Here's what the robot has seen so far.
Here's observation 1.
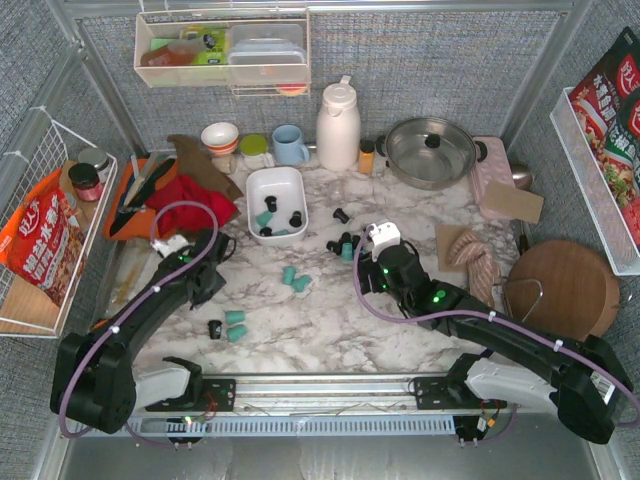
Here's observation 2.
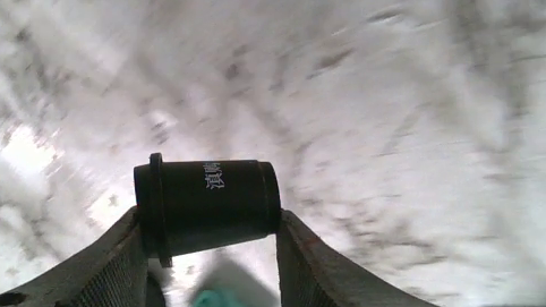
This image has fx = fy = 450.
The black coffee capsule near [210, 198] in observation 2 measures 29 mm across.
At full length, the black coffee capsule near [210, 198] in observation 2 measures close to 45 mm.
